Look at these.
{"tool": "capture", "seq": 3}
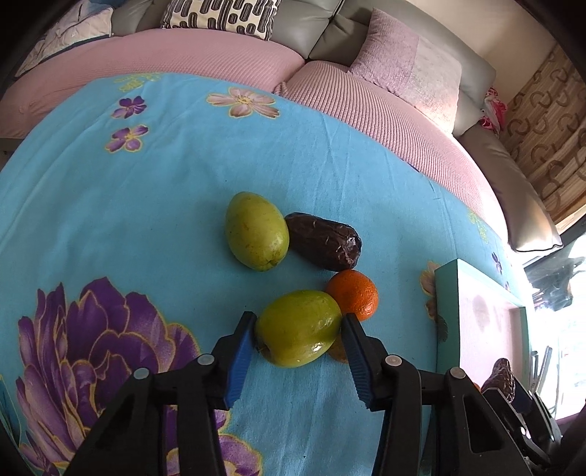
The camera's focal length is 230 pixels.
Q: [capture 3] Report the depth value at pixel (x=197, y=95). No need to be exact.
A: 19 cm
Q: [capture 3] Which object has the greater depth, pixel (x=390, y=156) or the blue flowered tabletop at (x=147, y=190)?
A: pixel (x=390, y=156)
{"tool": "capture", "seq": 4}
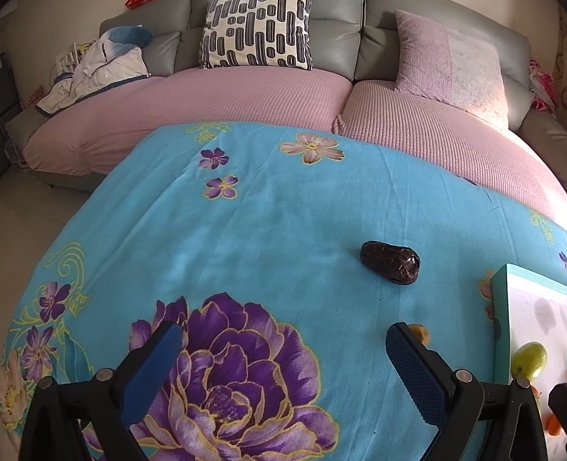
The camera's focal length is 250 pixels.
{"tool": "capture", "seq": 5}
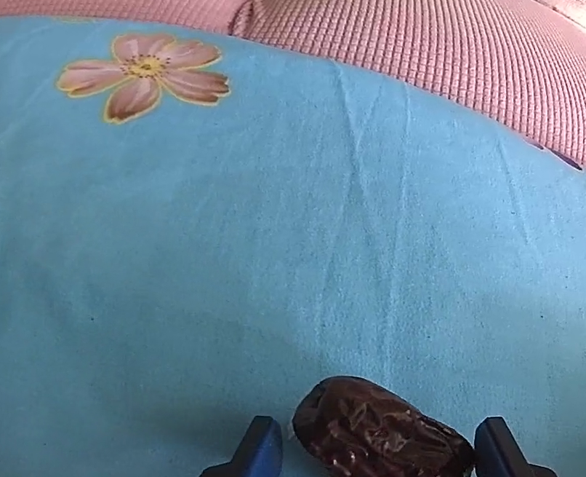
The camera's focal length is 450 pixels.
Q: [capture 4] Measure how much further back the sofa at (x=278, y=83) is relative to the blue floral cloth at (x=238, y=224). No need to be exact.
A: 30 cm
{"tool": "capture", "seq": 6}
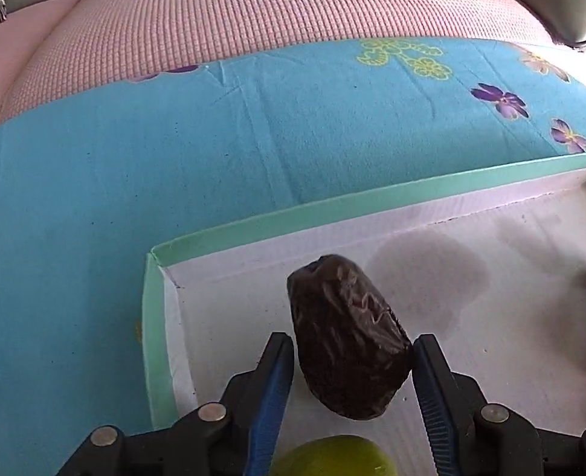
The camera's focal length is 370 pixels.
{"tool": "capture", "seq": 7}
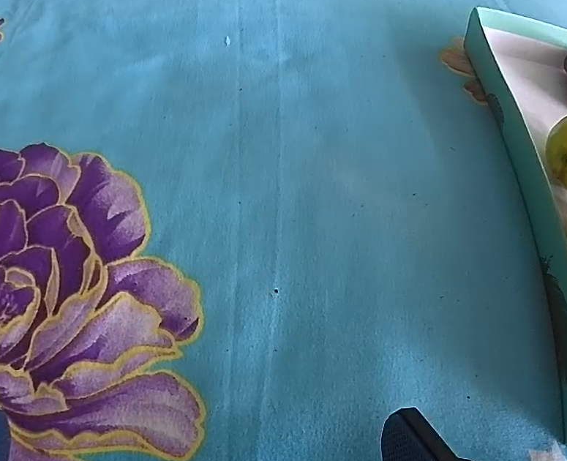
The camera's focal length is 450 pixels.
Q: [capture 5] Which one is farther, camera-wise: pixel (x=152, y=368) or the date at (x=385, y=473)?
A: pixel (x=152, y=368)
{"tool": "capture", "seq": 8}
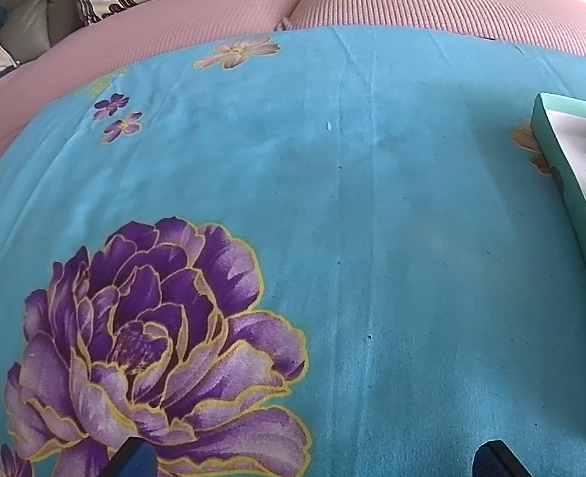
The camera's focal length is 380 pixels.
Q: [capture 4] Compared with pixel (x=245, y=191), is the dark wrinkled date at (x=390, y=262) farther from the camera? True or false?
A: false
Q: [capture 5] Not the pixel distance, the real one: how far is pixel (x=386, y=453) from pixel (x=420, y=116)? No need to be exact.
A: 19 cm
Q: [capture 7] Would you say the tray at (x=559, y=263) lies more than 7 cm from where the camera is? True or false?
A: true
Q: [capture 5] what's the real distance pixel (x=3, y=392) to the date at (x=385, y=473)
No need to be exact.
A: 11 cm
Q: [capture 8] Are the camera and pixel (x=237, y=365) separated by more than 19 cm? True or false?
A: false
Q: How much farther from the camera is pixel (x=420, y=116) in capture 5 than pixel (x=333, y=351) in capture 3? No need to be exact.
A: 11 cm
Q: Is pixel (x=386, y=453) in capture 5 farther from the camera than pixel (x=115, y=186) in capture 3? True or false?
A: false
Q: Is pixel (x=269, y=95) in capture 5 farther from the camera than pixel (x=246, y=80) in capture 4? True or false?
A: false
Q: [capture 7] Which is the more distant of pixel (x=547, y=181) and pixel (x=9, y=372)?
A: pixel (x=547, y=181)
